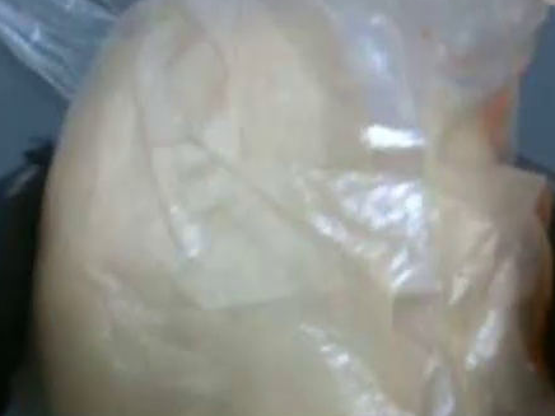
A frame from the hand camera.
Looking at this photo, what's the depth of the point at <309, 382>?
about 8.3 centimeters
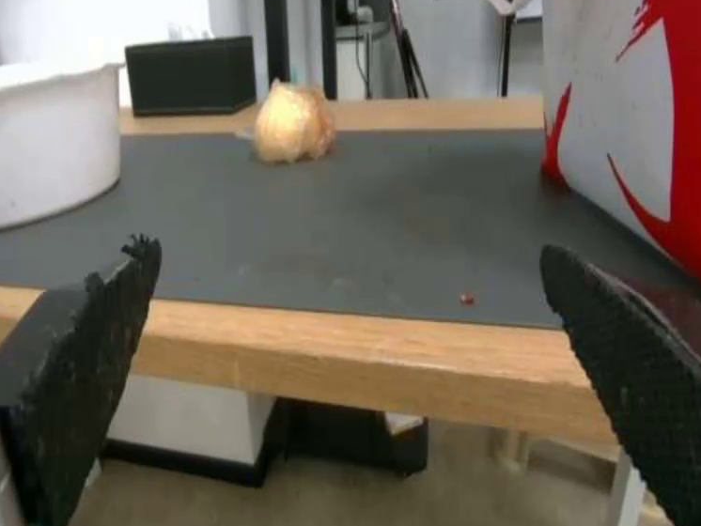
Looking at this photo, what's the depth of the point at <303, 449>?
about 126.8 centimeters
